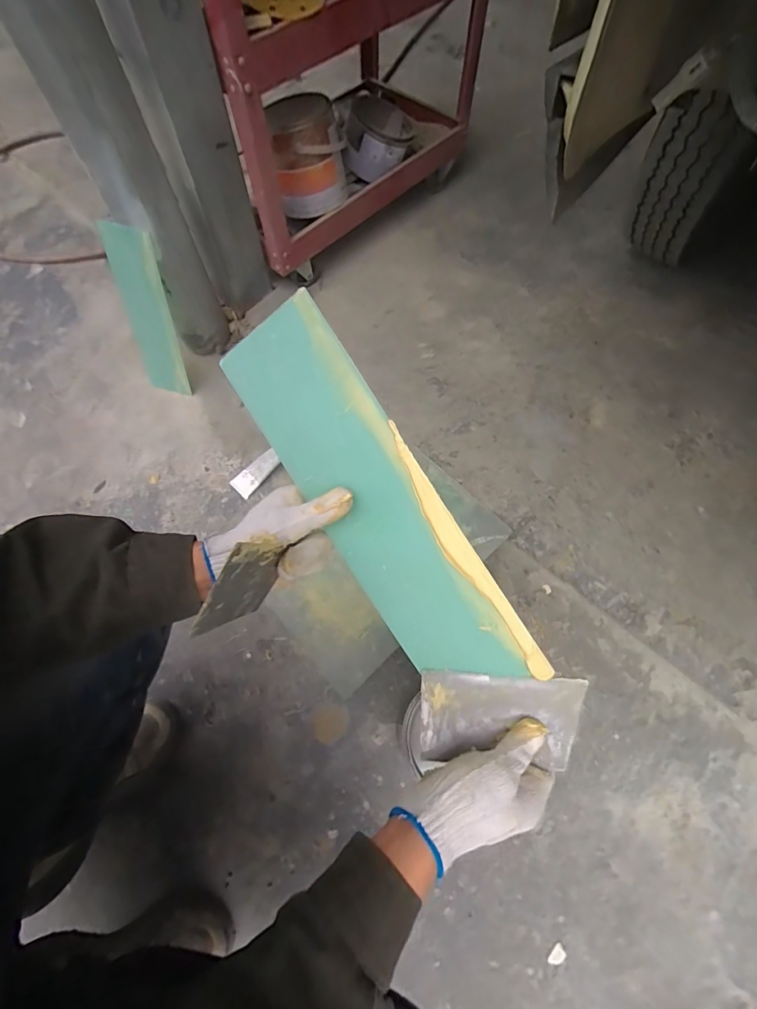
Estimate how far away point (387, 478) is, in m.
0.364
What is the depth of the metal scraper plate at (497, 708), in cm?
37.0
